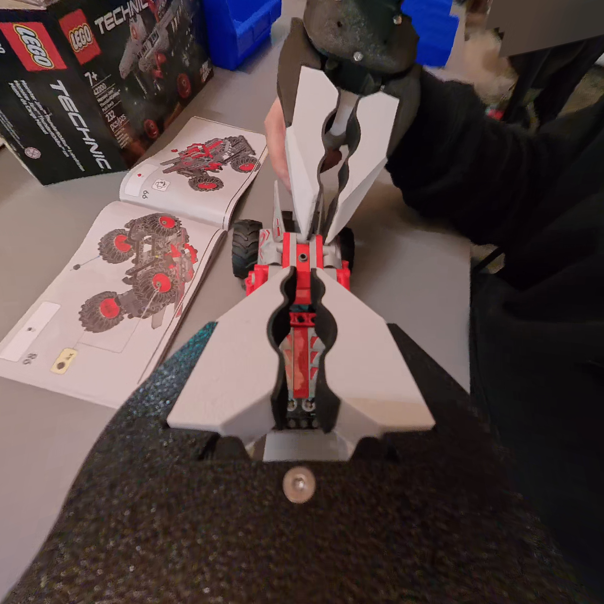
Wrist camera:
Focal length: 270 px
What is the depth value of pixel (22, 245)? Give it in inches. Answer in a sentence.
In camera coordinates, pixel (22, 245) has a depth of 10.4 in.
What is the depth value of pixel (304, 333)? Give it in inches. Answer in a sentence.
In camera coordinates, pixel (304, 333) has a depth of 6.0 in.
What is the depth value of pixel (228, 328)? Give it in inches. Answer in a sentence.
In camera coordinates, pixel (228, 328) has a depth of 3.7 in.
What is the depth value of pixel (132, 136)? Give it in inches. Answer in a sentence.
In camera coordinates, pixel (132, 136) has a depth of 12.6 in.
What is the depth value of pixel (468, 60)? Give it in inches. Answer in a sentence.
In camera coordinates, pixel (468, 60) has a depth of 35.1 in.
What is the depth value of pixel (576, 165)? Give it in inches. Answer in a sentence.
In camera coordinates, pixel (576, 165) has a depth of 9.7 in.
